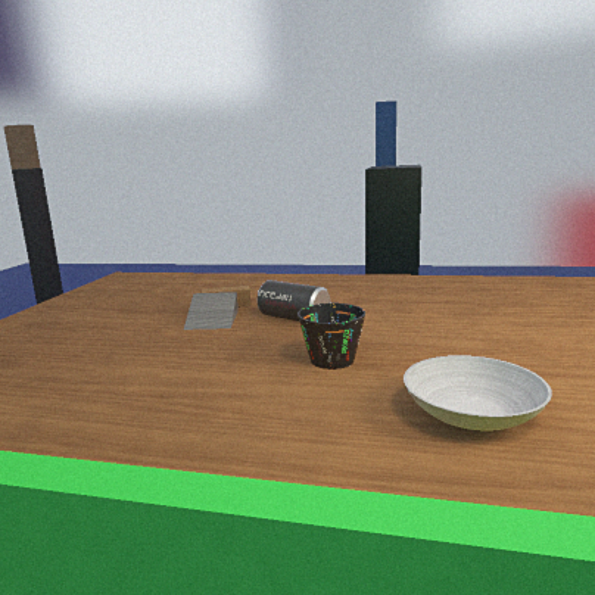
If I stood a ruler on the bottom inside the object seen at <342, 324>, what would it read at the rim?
69 millimetres.
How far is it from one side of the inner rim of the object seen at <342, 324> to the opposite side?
89 millimetres.
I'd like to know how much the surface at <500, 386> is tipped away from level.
40°.
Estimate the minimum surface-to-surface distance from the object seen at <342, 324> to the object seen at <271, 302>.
98 millimetres.
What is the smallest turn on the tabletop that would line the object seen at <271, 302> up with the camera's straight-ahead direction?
54°.
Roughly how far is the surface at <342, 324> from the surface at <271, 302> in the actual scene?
255 millimetres.
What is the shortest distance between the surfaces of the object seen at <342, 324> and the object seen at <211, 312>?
193 millimetres.
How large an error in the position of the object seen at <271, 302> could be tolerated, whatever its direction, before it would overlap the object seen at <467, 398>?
269 millimetres.
